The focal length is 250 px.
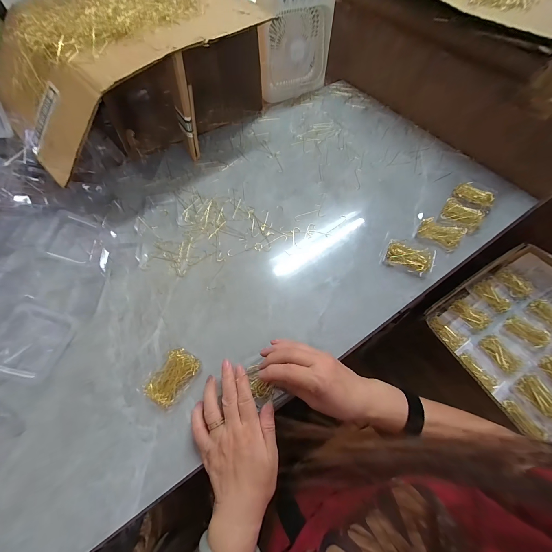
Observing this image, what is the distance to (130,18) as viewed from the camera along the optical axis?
44.9cm

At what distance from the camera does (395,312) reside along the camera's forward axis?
0.405 meters

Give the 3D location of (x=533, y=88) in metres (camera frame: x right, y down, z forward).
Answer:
(0.483, -0.351, 0.473)

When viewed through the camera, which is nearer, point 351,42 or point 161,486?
point 161,486

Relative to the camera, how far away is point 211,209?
20.10 inches

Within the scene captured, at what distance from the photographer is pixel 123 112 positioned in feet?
2.287

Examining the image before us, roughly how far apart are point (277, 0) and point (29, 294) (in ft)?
2.540

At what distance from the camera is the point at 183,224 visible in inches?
19.34

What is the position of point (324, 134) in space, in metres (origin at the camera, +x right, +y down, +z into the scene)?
(0.122, -0.356, 0.634)

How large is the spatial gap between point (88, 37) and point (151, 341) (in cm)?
51.5

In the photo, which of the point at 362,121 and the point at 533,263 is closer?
the point at 533,263

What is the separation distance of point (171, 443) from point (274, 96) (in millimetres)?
866

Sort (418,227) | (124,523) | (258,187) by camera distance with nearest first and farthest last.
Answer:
1. (124,523)
2. (418,227)
3. (258,187)

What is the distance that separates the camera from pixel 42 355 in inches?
14.42

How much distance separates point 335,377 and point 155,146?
65.4 cm

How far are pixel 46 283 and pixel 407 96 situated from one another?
2.919ft

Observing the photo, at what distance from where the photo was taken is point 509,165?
0.544 m

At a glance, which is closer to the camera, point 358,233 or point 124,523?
point 124,523

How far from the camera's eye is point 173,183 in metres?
0.549

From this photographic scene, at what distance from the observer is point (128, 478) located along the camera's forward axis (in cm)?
30.6

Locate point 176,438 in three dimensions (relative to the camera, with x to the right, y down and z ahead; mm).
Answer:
(-130, 210, 327)

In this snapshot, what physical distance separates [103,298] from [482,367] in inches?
27.83

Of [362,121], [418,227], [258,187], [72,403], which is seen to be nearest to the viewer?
[72,403]
